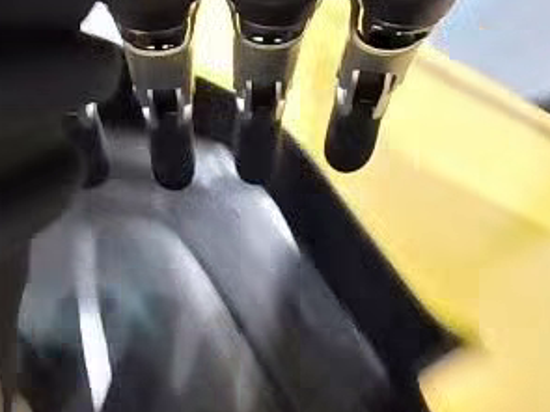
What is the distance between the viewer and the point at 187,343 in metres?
0.15

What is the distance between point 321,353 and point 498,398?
56 millimetres

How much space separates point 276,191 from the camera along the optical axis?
0.19 meters

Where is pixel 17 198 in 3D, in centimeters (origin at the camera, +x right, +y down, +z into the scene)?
(-2.6, -0.1, 5.7)

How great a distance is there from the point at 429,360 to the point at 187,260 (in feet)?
0.24

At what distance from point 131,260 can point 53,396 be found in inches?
1.60

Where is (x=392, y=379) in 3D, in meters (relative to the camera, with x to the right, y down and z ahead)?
(0.031, 0.046, 0.158)

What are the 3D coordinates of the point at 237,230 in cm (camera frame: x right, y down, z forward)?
(-1.1, 0.7, 17.6)

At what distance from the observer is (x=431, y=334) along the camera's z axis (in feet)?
0.56

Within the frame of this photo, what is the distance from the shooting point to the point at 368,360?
0.524 feet

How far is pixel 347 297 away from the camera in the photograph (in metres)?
0.17

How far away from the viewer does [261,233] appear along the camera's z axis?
17.8 cm

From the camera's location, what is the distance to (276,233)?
0.18 metres

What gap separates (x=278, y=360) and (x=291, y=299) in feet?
0.07

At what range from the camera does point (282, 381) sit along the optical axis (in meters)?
0.15

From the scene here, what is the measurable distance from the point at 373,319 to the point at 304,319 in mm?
20

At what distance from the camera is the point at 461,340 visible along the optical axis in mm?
181
